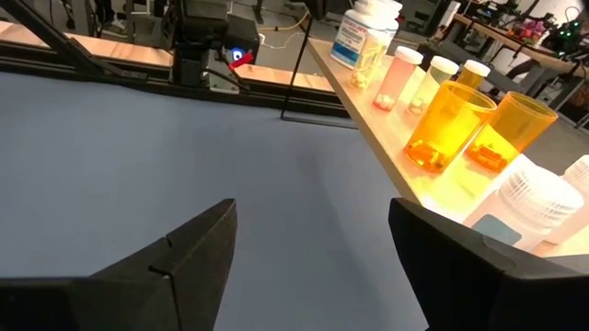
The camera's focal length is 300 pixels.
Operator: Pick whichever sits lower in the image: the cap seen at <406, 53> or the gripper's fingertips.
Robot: the gripper's fingertips
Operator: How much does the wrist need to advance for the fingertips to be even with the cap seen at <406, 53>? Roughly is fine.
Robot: 0.21 m
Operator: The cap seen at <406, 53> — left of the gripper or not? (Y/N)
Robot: N
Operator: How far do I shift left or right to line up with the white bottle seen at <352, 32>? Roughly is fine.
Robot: right: 0.07 m
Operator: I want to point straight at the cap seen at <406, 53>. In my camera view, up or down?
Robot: up
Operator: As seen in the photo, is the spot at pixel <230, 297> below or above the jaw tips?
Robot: below
